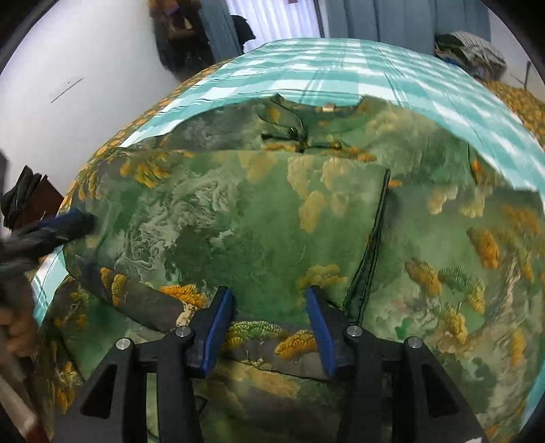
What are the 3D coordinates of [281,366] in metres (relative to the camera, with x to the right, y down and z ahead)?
(0.006, 0.060, 0.082)

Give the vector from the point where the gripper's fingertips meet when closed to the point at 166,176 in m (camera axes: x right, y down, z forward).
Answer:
(-0.086, -0.085, 0.027)

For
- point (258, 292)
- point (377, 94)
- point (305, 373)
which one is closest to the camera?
point (305, 373)

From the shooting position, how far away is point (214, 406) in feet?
0.235

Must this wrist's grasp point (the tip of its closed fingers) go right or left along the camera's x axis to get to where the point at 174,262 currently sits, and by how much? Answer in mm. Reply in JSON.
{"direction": "left", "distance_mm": 60}

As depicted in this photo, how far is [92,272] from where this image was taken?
126 mm

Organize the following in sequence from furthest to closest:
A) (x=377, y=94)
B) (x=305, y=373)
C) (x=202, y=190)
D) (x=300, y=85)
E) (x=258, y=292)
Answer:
(x=300, y=85) > (x=377, y=94) > (x=202, y=190) > (x=258, y=292) > (x=305, y=373)

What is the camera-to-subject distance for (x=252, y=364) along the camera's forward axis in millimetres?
85

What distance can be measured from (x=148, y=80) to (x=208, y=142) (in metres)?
2.151

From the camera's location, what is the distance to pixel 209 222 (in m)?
0.130

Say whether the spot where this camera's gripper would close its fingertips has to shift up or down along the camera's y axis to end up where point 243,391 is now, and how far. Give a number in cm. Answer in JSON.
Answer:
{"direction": "down", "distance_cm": 3.5}

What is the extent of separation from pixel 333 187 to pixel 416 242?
0.061m

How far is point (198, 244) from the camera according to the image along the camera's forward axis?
4.95 inches

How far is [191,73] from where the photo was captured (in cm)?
162.2

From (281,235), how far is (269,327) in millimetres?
49

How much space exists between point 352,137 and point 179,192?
166 mm

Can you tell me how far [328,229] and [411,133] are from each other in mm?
162

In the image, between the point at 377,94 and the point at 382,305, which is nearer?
the point at 382,305

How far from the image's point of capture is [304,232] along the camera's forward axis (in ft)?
0.361

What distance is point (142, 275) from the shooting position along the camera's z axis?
0.123 metres

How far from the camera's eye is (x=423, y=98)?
10.60 inches

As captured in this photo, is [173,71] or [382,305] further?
[173,71]

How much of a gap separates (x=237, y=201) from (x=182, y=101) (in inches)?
19.78

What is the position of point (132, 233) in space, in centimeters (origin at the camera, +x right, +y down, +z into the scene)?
(-10.5, -0.1, 13.8)

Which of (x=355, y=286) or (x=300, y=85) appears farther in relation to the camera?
(x=300, y=85)

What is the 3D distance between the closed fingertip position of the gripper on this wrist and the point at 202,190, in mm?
83

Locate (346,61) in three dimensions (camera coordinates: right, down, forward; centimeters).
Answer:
(23.6, -52.3, 44.1)
